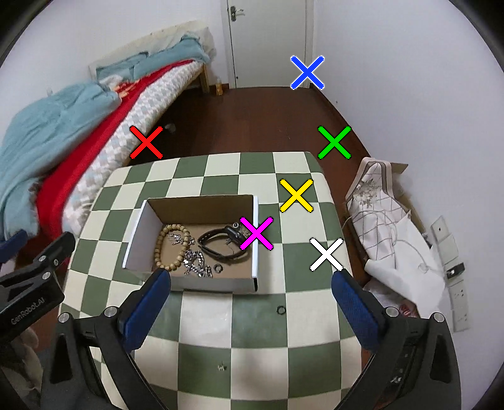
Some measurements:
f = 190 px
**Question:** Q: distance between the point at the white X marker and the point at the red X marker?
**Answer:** 1.574 meters

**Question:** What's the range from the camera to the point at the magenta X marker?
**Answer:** 0.238 meters

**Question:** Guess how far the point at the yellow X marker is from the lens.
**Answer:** 0.365 meters

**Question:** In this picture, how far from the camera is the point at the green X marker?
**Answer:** 1.229 meters

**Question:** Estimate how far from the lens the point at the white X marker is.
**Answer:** 0.292 meters

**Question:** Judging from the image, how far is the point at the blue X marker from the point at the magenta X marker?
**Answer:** 2.339 meters

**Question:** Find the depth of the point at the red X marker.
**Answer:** 1.347 meters

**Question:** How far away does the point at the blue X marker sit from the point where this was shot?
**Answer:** 1.735 meters

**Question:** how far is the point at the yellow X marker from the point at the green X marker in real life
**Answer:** 1.112 meters

